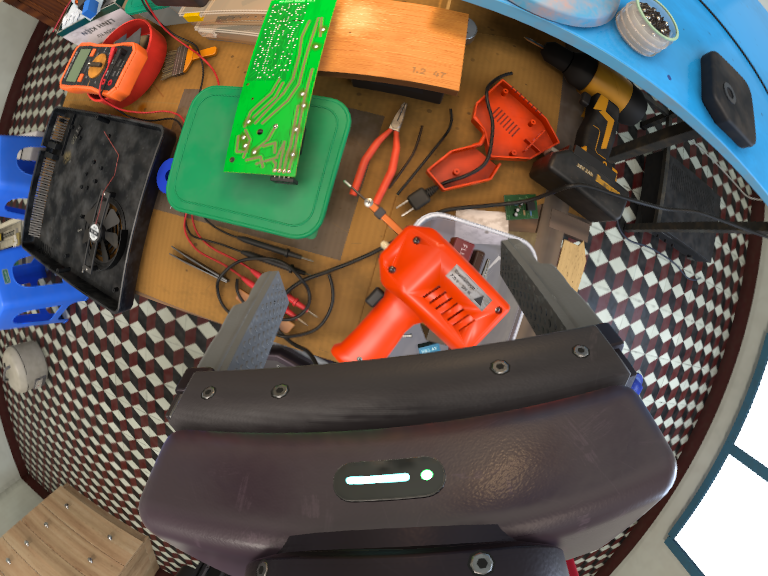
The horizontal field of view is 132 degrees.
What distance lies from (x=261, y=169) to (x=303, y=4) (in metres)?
0.21

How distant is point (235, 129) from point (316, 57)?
0.12 m

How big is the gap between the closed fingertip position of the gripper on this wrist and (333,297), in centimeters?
28.6

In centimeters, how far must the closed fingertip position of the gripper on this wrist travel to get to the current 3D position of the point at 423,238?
15.1

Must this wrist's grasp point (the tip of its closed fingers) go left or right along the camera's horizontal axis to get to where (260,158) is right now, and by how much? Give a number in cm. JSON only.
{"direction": "left", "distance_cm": 12.9}

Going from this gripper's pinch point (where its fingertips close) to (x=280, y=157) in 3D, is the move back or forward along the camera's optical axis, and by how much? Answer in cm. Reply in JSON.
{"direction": "forward", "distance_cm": 14.1}

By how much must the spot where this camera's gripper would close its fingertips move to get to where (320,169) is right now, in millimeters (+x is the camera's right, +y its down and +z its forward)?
(-71, -118, 172)

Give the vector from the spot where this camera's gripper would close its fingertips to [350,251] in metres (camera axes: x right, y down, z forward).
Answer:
(-0.048, -0.040, 0.273)

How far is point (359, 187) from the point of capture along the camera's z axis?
1.372 ft

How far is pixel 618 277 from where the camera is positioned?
102.8 centimetres

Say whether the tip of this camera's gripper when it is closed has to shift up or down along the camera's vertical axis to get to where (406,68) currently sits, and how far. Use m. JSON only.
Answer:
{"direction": "up", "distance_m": 0.227}

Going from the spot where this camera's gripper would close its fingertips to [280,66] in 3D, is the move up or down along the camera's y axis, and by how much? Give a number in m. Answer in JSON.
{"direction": "up", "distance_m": 0.229}

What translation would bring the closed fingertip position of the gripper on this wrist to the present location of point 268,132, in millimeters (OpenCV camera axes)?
(-121, -151, 137)

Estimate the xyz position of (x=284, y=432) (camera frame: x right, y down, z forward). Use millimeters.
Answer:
(-21, 31, 64)

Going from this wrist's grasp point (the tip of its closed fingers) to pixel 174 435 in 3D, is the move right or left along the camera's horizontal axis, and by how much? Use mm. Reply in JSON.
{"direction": "left", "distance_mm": 52}

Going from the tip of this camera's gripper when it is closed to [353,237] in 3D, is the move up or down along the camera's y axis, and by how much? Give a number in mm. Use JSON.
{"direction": "up", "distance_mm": 59}

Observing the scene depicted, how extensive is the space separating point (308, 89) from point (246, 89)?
0.235ft

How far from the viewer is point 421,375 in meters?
0.07

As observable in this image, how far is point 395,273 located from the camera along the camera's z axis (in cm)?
30.9

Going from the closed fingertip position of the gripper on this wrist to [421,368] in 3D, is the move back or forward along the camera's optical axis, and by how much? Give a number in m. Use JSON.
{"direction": "back", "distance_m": 0.091}
